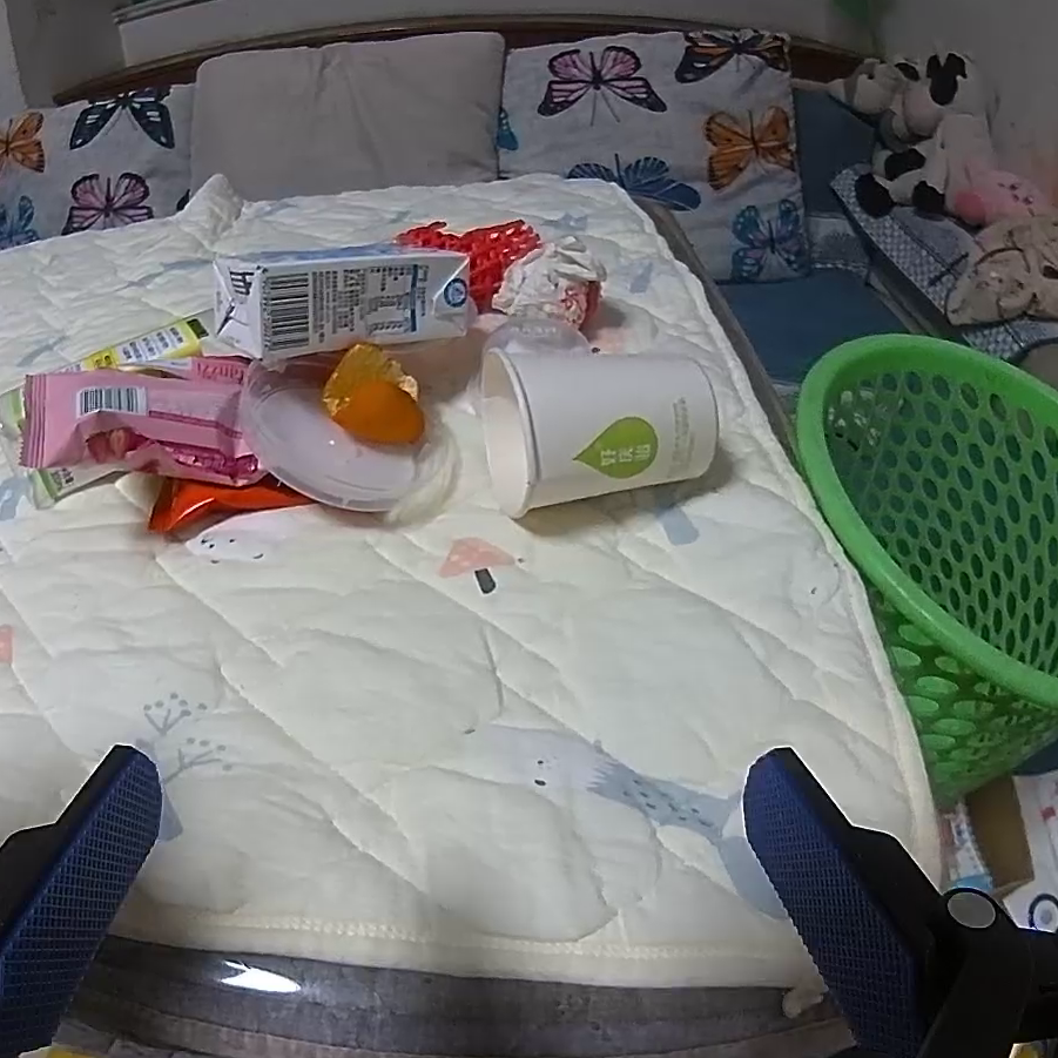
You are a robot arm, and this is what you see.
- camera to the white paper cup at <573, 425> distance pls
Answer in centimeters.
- About 25.4 cm
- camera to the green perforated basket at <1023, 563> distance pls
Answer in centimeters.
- About 39.3 cm
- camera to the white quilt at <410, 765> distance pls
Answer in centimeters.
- About 22.0 cm
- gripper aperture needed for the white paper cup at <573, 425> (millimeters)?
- About 53 mm
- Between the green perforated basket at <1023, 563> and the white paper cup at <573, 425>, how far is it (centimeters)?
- About 38.9 cm
